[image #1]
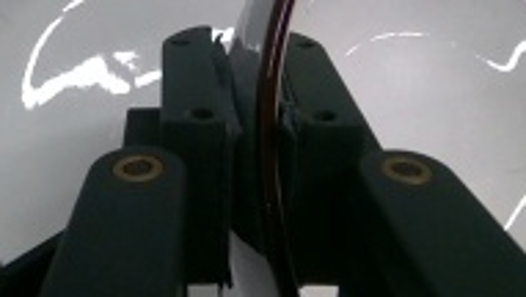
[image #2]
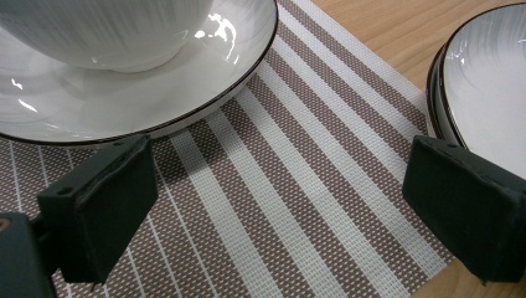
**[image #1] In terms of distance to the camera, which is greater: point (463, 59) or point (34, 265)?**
point (463, 59)

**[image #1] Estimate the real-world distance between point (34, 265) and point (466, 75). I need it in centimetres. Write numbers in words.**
thirteen centimetres

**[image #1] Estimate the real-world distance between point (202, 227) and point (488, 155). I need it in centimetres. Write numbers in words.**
eleven centimetres

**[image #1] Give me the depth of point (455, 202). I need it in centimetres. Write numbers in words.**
seven centimetres

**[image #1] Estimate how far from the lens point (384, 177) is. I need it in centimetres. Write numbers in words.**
eight centimetres

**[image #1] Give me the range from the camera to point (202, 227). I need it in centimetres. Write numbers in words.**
eight centimetres

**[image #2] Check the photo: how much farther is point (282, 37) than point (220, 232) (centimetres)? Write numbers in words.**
seven centimetres

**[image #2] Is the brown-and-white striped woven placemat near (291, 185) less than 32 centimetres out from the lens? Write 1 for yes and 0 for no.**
1

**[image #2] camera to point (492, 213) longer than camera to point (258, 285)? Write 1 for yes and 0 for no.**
0

